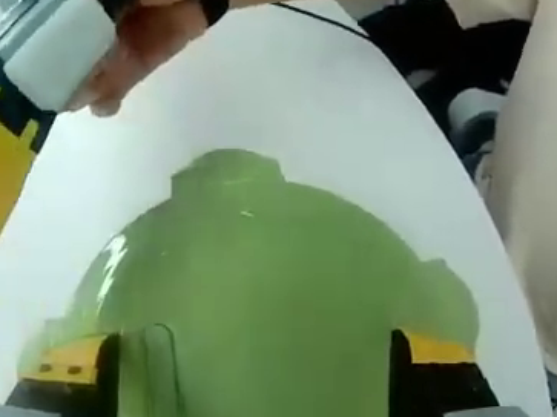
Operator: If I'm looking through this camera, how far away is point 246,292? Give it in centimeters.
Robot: Close to 12.4 cm.
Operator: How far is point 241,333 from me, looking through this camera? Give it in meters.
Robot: 0.117 m.
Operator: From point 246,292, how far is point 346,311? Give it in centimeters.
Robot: Around 4.0 cm, point to point.
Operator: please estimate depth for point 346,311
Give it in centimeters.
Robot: Point 346,311 sits about 12.2 cm away.
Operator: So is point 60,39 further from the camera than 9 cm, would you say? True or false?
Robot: false
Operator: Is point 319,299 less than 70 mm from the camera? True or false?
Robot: false
